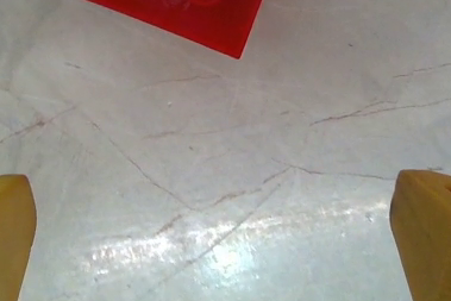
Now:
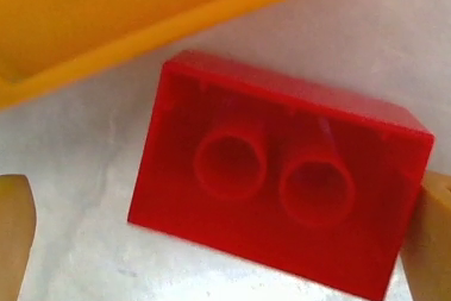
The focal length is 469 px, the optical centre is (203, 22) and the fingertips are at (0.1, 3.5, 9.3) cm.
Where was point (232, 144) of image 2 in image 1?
out of view
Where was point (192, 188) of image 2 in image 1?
out of view
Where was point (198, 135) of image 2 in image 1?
out of view
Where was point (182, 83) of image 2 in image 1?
out of view
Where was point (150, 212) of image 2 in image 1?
out of view
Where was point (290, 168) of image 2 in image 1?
out of view
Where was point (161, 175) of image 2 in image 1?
out of view
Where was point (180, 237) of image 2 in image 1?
[110, 8]
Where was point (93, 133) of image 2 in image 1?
out of view
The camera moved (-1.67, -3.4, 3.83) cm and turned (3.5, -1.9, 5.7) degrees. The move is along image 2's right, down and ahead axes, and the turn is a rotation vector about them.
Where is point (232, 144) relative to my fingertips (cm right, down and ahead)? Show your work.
In image 1: out of view, so can't triangulate
Estimated depth ≈ 8.7 cm
Right of the camera = (x − centre x) × depth ÷ focal length = (232 − 203) × 8.7 ÷ 469 = 0.5 cm
Down from the camera = (y − centre y) × depth ÷ focal length = (144 − 22) × 8.7 ÷ 469 = 2.3 cm
From the fingertips = (right, down, depth) − fingertips = (0.5, 2.3, 8.7) − (0.1, 3.5, 9.3) = (0.4, -1.2, -0.6) cm
Between the fingers? maybe
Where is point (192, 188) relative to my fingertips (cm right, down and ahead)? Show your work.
In image 1: out of view, so can't triangulate
Estimated depth ≈ 8.7 cm
Right of the camera = (x − centre x) × depth ÷ focal length = (192 − 203) × 8.7 ÷ 469 = -0.2 cm
Down from the camera = (y − centre y) × depth ÷ focal length = (188 − 22) × 8.7 ÷ 469 = 3.1 cm
From the fingertips = (right, down, depth) − fingertips = (-0.2, 3.1, 8.7) − (0.1, 3.5, 9.3) = (-0.3, -0.4, -0.6) cm
Between the fingers? yes
